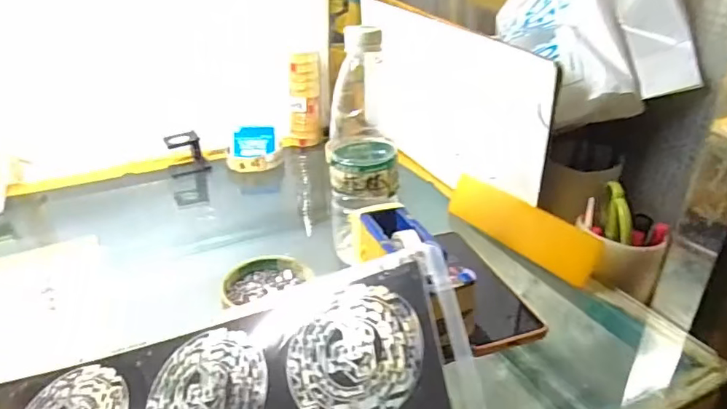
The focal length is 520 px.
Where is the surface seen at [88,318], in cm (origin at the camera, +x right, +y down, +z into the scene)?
(-30.1, 12.5, 57.3)

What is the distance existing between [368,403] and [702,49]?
43.4 centimetres

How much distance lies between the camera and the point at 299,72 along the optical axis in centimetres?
77.8

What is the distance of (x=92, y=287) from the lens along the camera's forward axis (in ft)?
1.876

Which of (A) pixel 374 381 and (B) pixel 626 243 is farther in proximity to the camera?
(B) pixel 626 243

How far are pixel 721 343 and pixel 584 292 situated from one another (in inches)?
4.64

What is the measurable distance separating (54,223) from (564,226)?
683mm

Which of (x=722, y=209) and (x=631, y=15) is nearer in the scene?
(x=722, y=209)

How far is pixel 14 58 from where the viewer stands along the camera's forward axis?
831 millimetres

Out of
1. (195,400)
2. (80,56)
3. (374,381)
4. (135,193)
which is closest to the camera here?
(374,381)

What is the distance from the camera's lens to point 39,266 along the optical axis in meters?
0.493

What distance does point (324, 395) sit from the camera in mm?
280

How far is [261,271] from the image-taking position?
1.653 feet

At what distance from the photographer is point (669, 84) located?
48.1cm

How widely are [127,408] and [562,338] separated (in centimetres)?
44.7

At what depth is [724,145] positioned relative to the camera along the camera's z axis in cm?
38.5

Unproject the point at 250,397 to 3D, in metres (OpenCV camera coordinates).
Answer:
(-0.064, 0.110, 0.297)

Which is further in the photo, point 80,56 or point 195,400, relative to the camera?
point 80,56

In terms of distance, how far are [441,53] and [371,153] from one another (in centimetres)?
21.1

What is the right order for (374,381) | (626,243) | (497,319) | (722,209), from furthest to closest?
(497,319)
(626,243)
(722,209)
(374,381)

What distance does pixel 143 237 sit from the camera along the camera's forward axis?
835mm

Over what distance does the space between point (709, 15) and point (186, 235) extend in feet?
2.485

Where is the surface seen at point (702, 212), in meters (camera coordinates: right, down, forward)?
(0.267, 0.006, 0.412)
